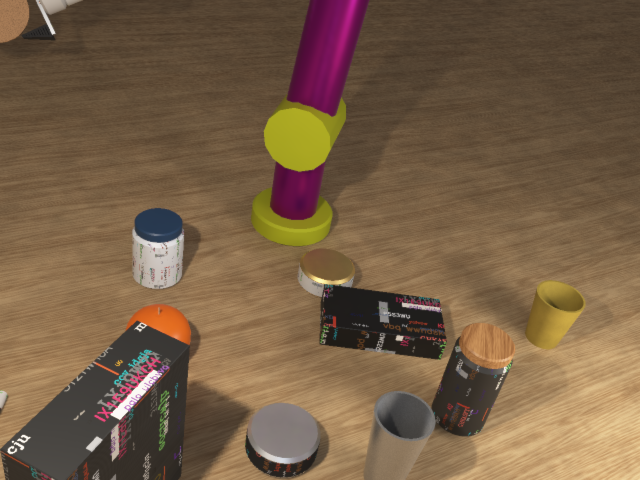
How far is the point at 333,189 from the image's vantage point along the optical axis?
1298 mm

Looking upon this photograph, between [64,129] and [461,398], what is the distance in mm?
901

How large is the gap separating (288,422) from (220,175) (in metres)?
0.587

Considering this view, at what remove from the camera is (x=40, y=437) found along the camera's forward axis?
54.8cm

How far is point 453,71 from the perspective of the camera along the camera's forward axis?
6.119 ft

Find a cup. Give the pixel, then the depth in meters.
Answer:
(549, 318), 0.996 meters

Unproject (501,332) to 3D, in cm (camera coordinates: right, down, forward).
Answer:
(21.7, 11.1, 83.7)

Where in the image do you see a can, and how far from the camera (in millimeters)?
[324,270], 1046 millimeters

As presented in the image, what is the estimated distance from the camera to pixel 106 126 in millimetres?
1351

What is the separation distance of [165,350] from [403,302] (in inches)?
17.89

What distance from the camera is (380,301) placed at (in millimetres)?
1006

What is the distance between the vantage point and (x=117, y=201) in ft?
3.812

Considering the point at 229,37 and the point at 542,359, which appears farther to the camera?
the point at 229,37

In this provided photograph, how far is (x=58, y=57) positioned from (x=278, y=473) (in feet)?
3.789

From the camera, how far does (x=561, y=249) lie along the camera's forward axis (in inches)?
49.53

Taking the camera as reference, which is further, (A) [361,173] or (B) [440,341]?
(A) [361,173]

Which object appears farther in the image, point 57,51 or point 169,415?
point 57,51

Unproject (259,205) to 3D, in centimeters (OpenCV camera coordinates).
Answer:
(-10.0, -5.7, 115.6)

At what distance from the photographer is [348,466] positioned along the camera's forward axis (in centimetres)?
81.8
